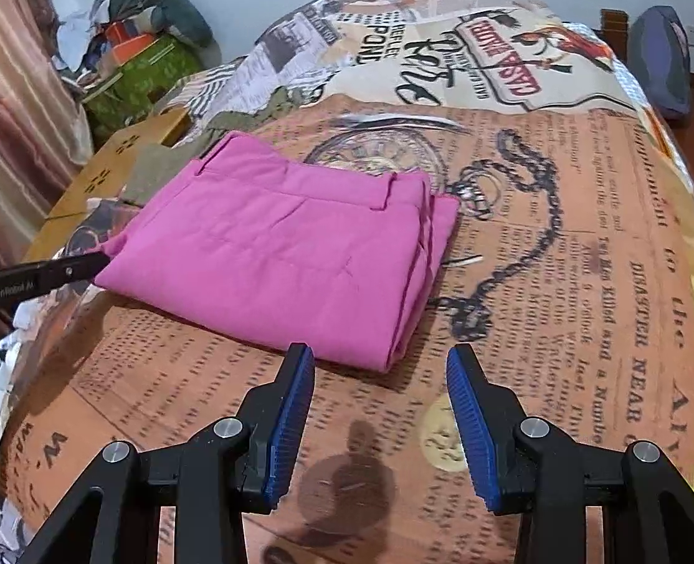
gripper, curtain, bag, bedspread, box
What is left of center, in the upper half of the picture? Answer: It is a folded piece of pink fabric.
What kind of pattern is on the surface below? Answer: A newspaper-style print
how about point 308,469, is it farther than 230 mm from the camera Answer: nope
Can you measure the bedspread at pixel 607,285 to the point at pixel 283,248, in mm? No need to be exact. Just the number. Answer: 202
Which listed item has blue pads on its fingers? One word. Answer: Gripper
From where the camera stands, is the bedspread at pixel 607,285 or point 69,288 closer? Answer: bedspread at pixel 607,285
